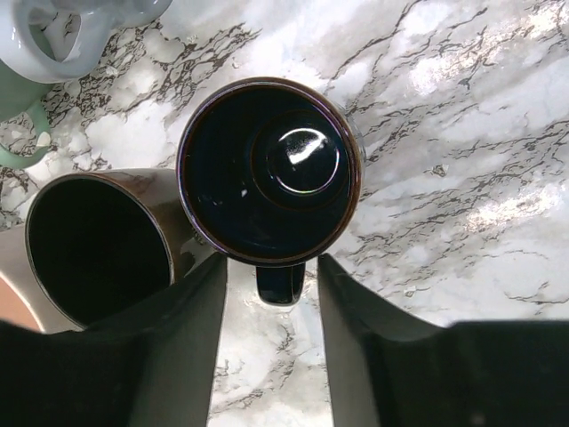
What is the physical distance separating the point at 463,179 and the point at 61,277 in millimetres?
194

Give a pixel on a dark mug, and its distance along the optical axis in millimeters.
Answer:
[267, 170], 177 millimeters

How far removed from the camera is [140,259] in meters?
0.184

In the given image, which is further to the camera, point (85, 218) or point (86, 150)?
point (86, 150)

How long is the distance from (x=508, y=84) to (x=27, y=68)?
0.656ft

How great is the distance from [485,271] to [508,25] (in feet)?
0.388

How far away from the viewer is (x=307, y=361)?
223mm

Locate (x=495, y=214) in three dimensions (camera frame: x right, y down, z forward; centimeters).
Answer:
(10.6, -0.2, 17.5)

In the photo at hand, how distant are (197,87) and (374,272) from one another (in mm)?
144

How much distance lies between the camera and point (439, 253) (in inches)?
7.33

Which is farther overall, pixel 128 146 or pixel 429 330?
pixel 128 146

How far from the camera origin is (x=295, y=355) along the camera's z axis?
0.734 ft

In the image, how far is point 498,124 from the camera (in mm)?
165

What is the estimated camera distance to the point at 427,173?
0.178 metres

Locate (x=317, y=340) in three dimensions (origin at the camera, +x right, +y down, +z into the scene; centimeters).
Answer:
(1.9, 7.6, 21.7)

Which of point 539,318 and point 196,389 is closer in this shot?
point 196,389

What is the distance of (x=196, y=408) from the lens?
3.93 inches

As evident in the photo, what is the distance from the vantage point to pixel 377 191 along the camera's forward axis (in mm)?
186
